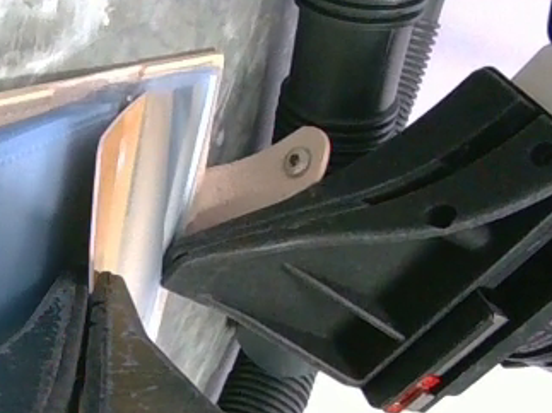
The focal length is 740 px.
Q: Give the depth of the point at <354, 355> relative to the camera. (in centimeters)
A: 25.3
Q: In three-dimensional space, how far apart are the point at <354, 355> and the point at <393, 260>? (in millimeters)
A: 39
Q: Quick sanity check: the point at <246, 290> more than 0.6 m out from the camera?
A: no
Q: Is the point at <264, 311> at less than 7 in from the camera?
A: no
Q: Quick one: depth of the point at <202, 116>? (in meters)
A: 0.214
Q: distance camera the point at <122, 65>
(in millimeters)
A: 160
